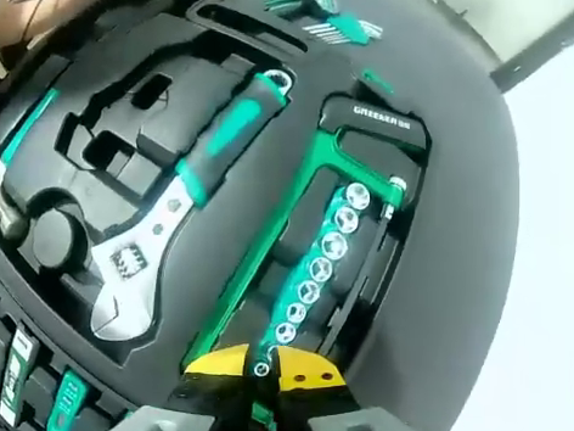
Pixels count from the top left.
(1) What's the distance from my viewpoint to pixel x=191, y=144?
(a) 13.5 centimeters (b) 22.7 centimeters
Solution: a
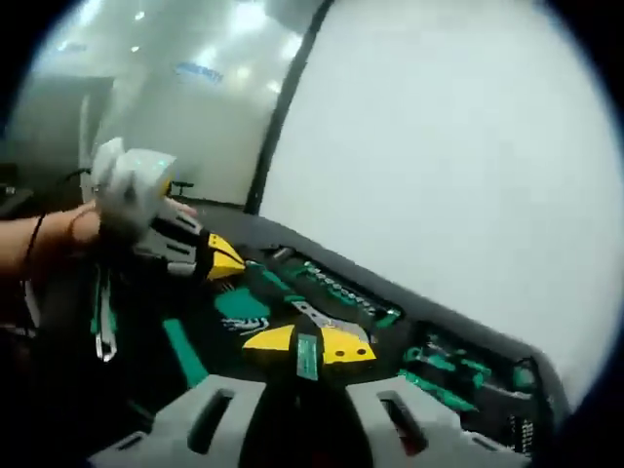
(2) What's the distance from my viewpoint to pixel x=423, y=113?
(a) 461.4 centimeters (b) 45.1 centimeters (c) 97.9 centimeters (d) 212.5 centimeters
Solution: b
